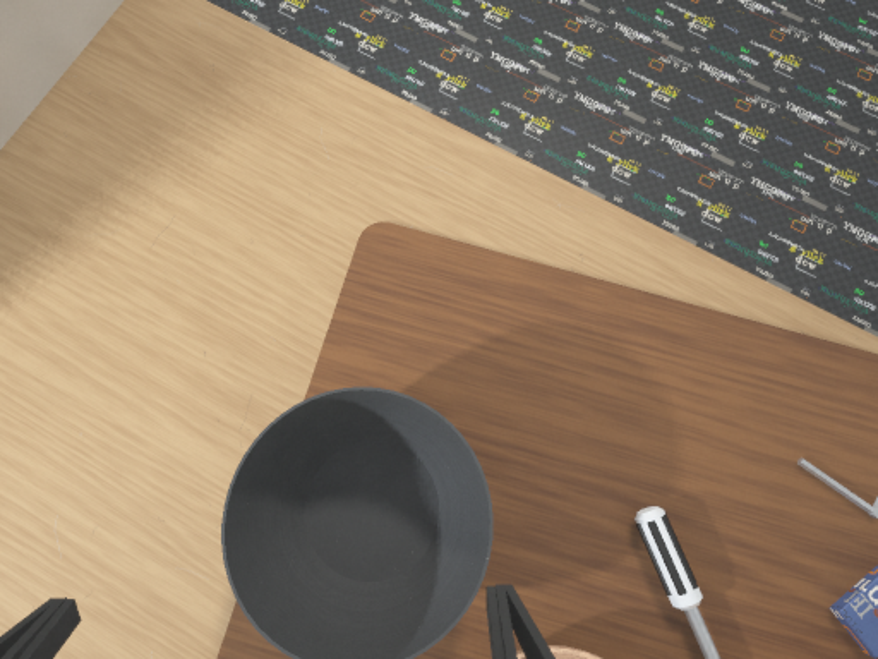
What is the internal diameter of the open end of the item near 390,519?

around 13.4 cm

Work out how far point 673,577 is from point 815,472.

around 12.1 cm

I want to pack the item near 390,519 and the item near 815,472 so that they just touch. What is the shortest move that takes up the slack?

around 21.7 cm

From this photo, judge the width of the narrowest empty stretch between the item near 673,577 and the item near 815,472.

around 9.7 cm

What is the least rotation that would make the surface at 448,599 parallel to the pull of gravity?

around 14 deg

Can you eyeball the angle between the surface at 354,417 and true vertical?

around 28 deg

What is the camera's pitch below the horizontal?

around 77 deg

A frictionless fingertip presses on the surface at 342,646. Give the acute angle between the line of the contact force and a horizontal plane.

around 11 deg

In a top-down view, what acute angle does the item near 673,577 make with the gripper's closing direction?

around 71 deg

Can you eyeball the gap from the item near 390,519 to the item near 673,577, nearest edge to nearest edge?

around 10.5 cm

